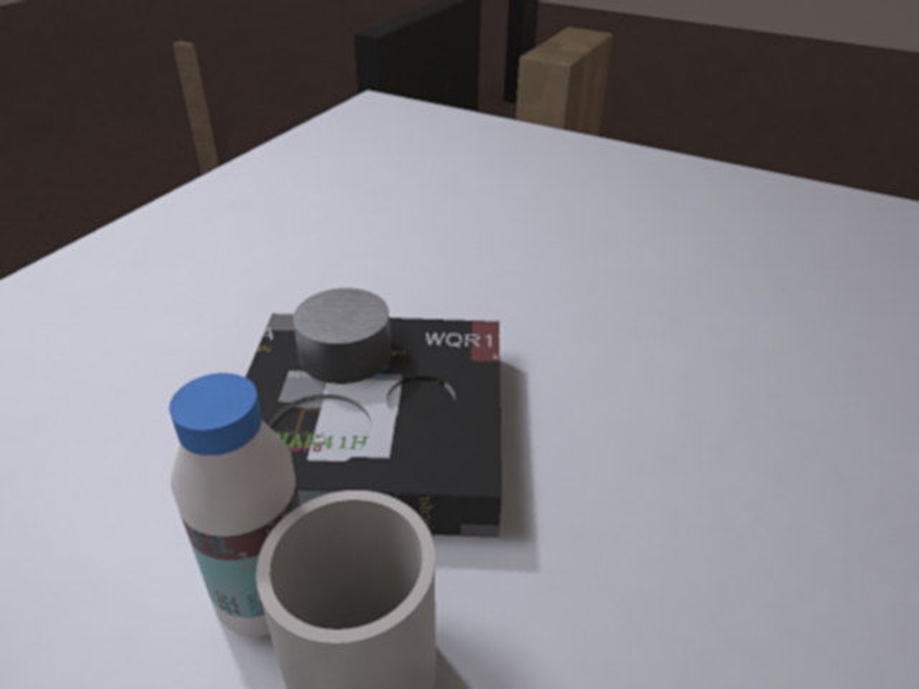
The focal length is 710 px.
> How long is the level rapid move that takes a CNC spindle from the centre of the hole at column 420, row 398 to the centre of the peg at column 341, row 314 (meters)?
0.06
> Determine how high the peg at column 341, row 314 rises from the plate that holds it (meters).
0.03
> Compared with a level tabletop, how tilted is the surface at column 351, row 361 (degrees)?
90
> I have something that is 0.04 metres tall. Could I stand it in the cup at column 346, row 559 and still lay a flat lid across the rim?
yep
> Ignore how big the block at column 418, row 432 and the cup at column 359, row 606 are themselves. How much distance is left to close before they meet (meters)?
0.04
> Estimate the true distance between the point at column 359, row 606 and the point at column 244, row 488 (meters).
0.09
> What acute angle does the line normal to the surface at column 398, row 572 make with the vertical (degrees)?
90
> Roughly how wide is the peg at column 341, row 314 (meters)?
0.05
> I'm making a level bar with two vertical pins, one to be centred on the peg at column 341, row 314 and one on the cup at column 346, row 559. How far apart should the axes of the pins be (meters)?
0.17
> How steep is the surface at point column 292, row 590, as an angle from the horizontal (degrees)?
90
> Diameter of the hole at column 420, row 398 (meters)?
0.04
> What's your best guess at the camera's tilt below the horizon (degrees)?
38
